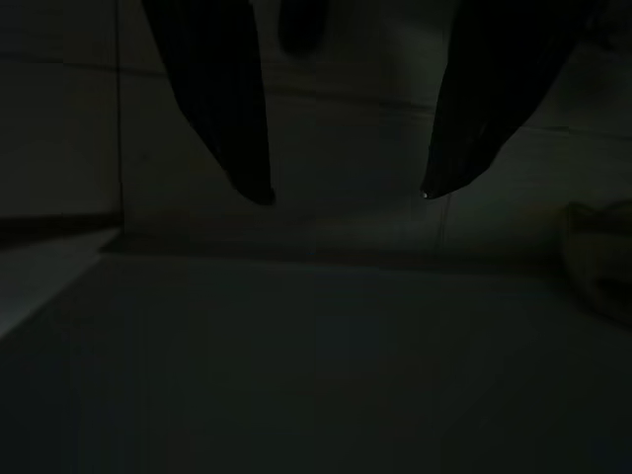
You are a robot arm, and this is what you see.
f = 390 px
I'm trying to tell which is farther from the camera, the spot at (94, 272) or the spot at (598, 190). The spot at (598, 190)
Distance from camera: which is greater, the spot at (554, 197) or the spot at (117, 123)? The spot at (554, 197)
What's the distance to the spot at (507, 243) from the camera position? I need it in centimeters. 83.6 cm
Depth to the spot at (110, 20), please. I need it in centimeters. 59.0 cm
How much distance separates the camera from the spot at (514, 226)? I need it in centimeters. 82.9 cm
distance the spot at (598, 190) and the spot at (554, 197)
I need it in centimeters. 10.5 cm
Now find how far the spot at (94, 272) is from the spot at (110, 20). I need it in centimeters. 37.9 cm
